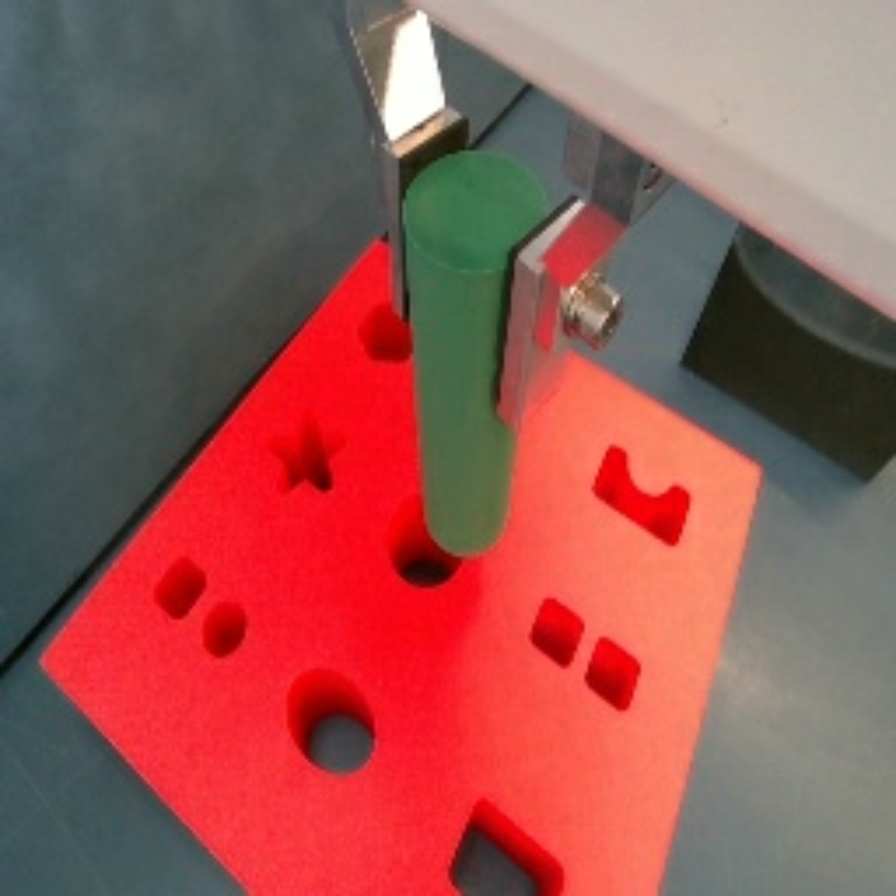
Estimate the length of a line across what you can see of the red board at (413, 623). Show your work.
Actual size ≈ 22.7 cm
Edges: (184, 483), (683, 788)
Size in pixels = √((683 - 184)² + (788 - 483)²) = 585 px
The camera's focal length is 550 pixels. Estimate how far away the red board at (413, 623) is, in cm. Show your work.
Distance from the camera = focal length × actual size / size in pixels = 550 × 22.7 / 585 = 21.3 cm
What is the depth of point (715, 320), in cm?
32.7
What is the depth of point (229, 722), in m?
0.20
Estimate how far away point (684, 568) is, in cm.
23.8
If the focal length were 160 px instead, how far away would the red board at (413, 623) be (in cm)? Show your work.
Distance from the camera = focal length × actual size / size in pixels = 160 × 22.7 / 585 = 6.2 cm
